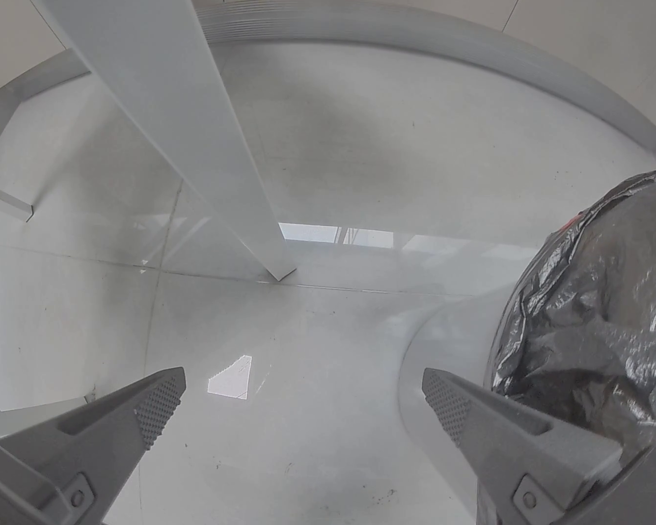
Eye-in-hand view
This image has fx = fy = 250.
Q1. Is it the case that the surface at (x=189, y=165) lies farther from the camera than the surface at (x=385, y=169)? Yes or no?
A1. no

Q2. Is it the case that the surface at (x=366, y=247) lies farther from the camera than the surface at (x=489, y=128)? Yes or no?
A2. no

Q3. Is it the case that the surface at (x=141, y=445) lies farther from the camera than the surface at (x=413, y=354)? Yes or no?
A3. no

Q4. Now find how far the surface at (x=427, y=182) is from the surface at (x=141, y=445). Answer in inches.
A4. 14.3

Q5. Say the depth of the surface at (x=427, y=182). Answer in inches.
A5. 12.6

Q6. What is the direct line distance between the surface at (x=385, y=169) and the surface at (x=366, y=247)? Answer in inches.
A6. 4.4

Q7. I'm wondering how far the surface at (x=413, y=354) is from the surface at (x=489, y=128). Answer in inches.
A7. 14.7

